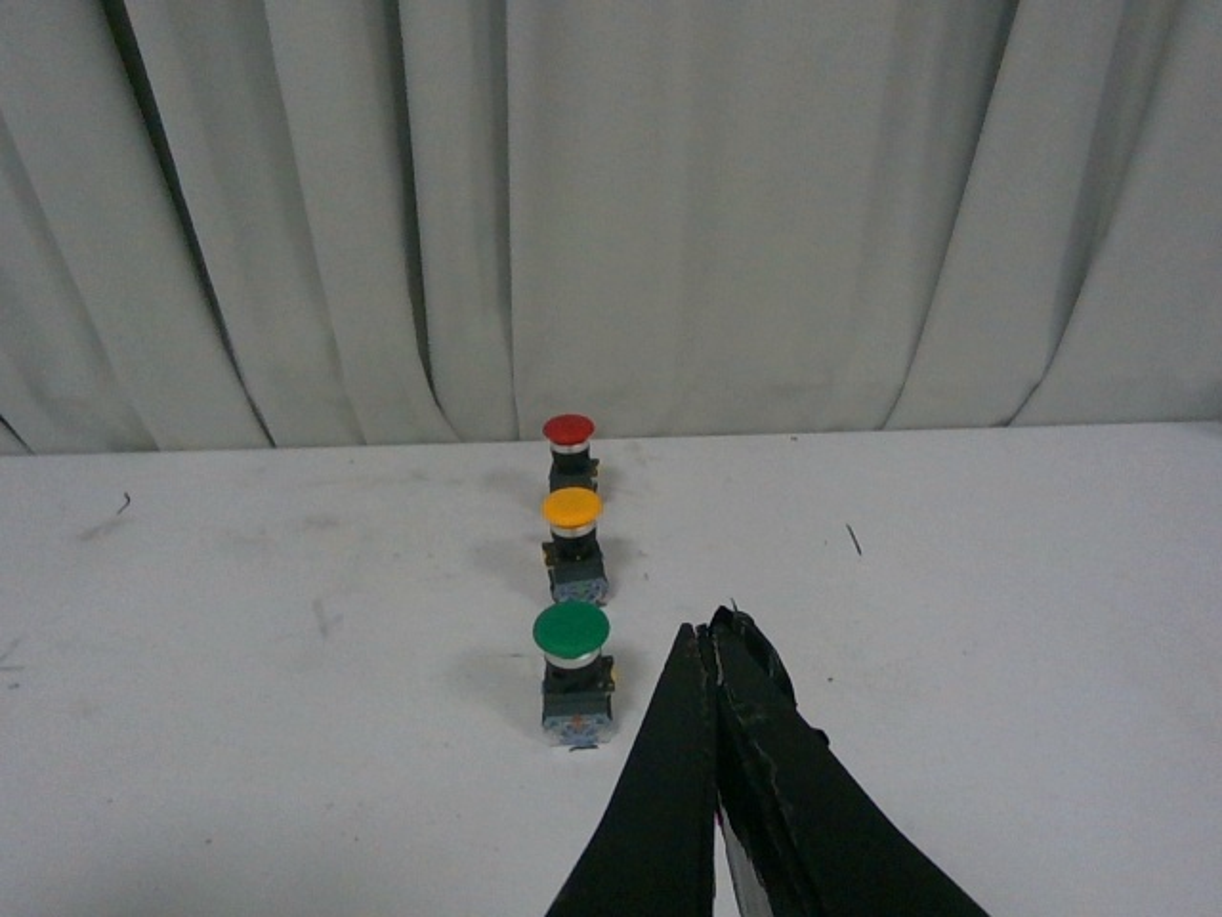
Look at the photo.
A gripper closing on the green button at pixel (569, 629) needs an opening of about 4 centimetres.
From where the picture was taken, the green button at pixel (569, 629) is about 37 centimetres away.
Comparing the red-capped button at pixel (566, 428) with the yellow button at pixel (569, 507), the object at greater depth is the red-capped button.
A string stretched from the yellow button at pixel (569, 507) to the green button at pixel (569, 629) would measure 11 centimetres.
